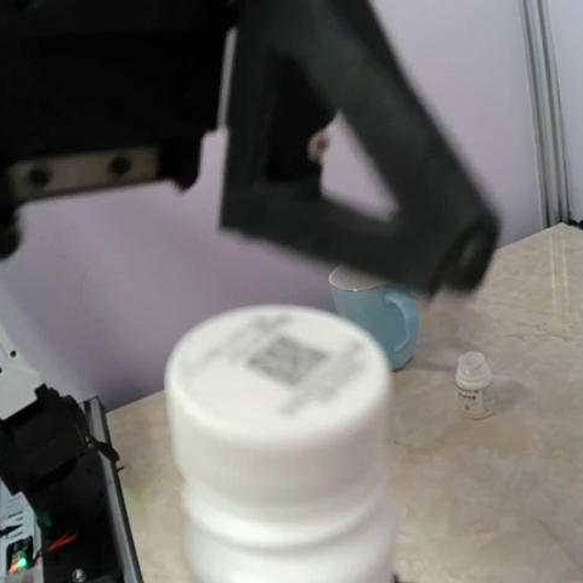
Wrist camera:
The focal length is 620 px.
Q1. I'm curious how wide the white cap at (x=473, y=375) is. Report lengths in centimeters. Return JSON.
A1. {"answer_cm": 3.1}

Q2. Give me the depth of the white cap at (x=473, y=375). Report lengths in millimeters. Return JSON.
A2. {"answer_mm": 547}

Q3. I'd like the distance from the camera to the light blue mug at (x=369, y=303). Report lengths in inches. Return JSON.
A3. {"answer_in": 24.0}

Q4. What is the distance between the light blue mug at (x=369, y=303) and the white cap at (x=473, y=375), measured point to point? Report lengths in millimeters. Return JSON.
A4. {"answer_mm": 126}

